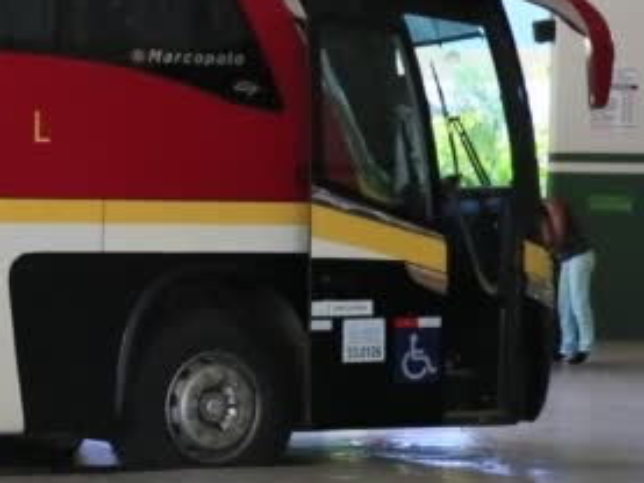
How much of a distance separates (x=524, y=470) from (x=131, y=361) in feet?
7.87

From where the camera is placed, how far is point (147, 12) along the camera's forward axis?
1160 centimetres

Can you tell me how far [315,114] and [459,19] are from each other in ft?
3.81

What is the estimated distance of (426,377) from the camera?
40.2 feet

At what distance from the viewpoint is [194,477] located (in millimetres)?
11681

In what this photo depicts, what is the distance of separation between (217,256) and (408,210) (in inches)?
44.1

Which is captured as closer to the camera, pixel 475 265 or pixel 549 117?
pixel 475 265

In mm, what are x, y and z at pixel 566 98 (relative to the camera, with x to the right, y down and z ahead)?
(2536, -1487, 23606)

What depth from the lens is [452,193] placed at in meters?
12.3

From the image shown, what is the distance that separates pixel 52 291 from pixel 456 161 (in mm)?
2415

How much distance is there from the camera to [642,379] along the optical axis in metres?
19.6

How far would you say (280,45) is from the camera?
11876mm

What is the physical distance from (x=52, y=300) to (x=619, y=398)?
730cm

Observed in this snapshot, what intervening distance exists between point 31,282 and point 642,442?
468cm

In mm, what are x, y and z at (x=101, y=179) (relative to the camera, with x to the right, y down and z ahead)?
(-1134, -317, 11517)

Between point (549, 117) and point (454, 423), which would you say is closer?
point (454, 423)

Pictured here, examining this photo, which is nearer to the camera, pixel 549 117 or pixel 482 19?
pixel 482 19

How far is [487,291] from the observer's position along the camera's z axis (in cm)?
1245

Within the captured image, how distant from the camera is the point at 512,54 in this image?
500 inches

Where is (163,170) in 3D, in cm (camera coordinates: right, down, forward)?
(-82, -37, 1165)

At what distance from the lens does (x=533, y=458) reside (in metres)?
13.2
